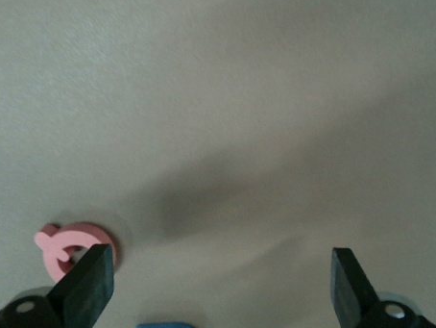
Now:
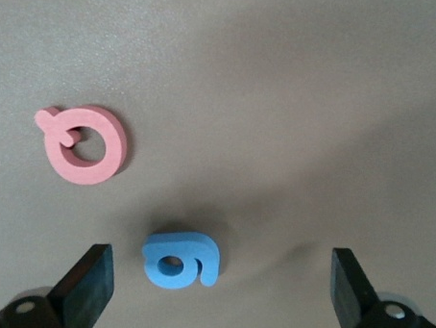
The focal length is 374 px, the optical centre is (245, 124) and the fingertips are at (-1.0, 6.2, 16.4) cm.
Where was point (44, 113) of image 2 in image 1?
[42, 235]
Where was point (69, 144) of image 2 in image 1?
[65, 259]
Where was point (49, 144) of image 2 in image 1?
[47, 260]
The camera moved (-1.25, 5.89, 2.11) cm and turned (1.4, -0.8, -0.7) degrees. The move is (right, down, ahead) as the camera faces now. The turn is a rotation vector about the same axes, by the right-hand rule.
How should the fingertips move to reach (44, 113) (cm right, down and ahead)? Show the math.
In image 1: (42, 235)
Lens distortion: small
Corrected for the turn = (42, 235) rotated by (-1.4, 0.8, 0.7) degrees = (46, 242)
Parallax in y = 242 − 113 = 129 px
Pixels from centre = 242 − 124 = 118 px
Depth = (focal length × move down − pixels from centre × move ahead) / parallax = (374 × 5.89 − 118 × 2.11) / 129 = (2202.86 − 248.98) / 129 = 1953.88 / 129 = 15.1 cm
Right of the camera = (x − centre x) × depth / focal length = (44 − 245) × 15.1 / 374 = -8.1 cm
Down from the camera = (y − centre y) × depth / focal length = (113 − 124) × 15.1 / 374 = -0.4 cm
Offset = (right, down, depth) − fingertips = (-8.1, -0.4, 15.1) − (-1.0, 6.2, 16.4) = (-7.1, -6.6, -1.3) cm
Would the fingertips close on that exact spot? no
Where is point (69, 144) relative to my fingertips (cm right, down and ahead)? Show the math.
In image 1: (65, 259)
Lens distortion: small
Corrected for the turn = (65, 259) rotated by (-1.4, 0.8, 0.7) degrees = (68, 266)
Parallax in y = 266 − 144 = 122 px
Pixels from centre = 266 − 124 = 142 px
Depth = (focal length × move down − pixels from centre × move ahead) / parallax = (374 × 5.89 − 142 × 2.11) / 122 = (2202.86 − 299.62) / 122 = 1903.24 / 122 = 15.6 cm
Right of the camera = (x − centre x) × depth / focal length = (69 − 245) × 15.6 / 374 = -7.3 cm
Down from the camera = (y − centre y) × depth / focal length = (144 − 124) × 15.6 / 374 = 0.8 cm
Offset = (right, down, depth) − fingertips = (-7.3, 0.8, 15.6) − (-1.0, 6.2, 16.4) = (-6.3, -5.4, -0.8) cm
Would the fingertips close on that exact spot? no
